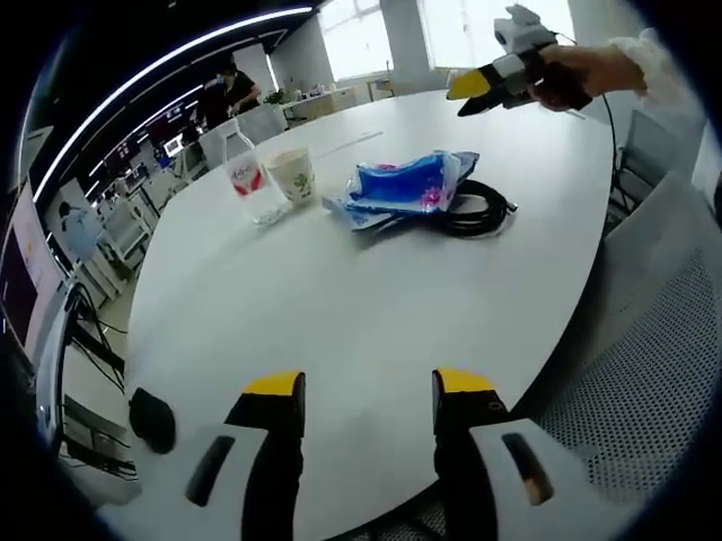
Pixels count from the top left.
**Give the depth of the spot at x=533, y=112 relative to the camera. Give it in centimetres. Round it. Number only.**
69

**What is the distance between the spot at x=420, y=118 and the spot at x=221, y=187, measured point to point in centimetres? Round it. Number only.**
64

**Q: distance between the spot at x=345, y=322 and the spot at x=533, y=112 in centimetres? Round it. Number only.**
116

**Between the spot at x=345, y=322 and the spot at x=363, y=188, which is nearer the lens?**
spot at x=345, y=322

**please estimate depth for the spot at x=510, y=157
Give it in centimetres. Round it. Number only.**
38

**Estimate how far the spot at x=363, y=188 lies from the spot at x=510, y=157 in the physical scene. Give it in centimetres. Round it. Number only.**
32

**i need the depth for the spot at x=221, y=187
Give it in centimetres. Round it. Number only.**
57

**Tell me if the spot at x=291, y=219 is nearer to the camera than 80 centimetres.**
Yep.

